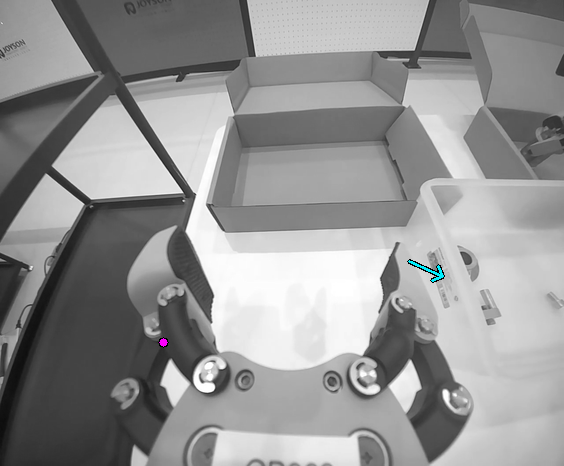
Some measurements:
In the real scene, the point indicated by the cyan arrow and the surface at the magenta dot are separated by 0.243 metres, point to point.
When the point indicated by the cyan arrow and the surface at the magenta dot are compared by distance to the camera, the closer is the surface at the magenta dot.
